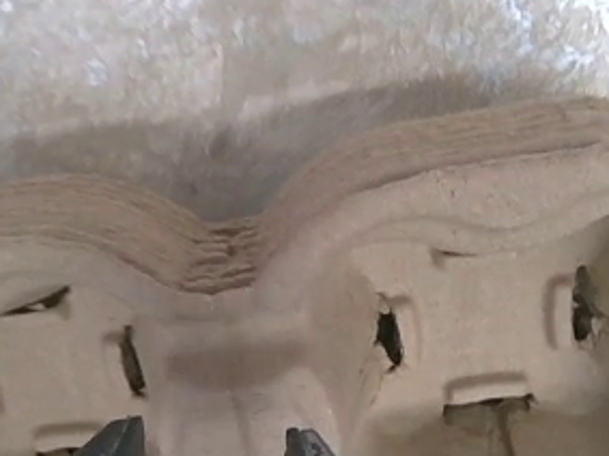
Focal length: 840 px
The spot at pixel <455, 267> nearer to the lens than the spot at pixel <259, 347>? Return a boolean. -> False
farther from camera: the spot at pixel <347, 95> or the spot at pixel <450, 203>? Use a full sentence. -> Given the spot at pixel <347, 95> and the spot at pixel <450, 203>, the farther one from the lens is the spot at pixel <347, 95>.
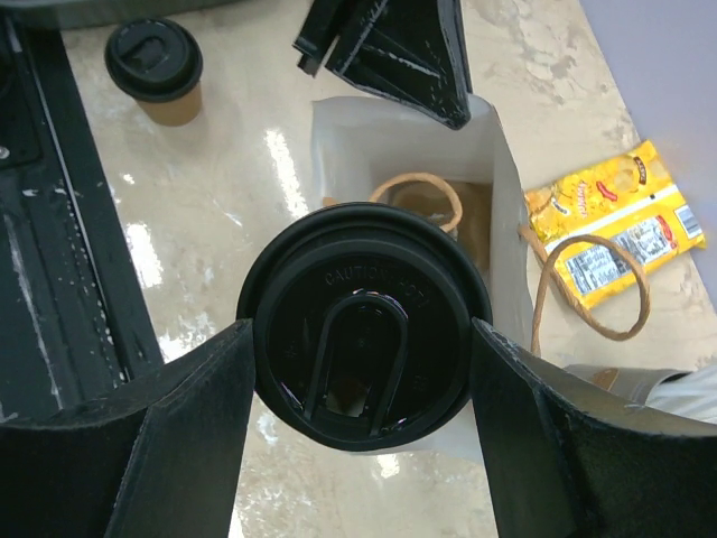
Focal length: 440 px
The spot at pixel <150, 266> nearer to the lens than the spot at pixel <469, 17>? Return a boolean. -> True
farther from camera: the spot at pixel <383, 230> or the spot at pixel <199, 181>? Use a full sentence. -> Given the spot at pixel <383, 230> and the spot at pixel <199, 181>, the farther one from the lens is the spot at pixel <199, 181>.
